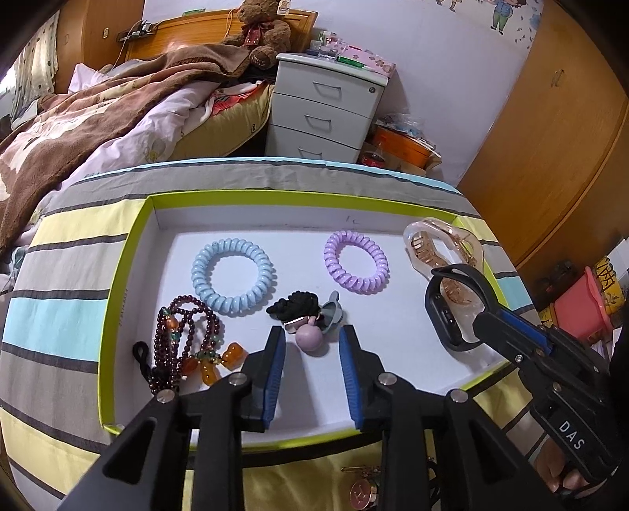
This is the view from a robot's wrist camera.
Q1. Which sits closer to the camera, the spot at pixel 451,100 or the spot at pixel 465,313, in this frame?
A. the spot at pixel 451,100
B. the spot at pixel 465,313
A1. B

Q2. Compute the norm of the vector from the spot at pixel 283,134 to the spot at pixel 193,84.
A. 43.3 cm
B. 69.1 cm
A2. A

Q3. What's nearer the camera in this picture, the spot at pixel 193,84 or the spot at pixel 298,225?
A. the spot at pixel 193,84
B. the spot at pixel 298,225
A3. B

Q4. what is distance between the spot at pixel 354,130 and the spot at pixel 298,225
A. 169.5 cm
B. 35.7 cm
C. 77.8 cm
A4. C

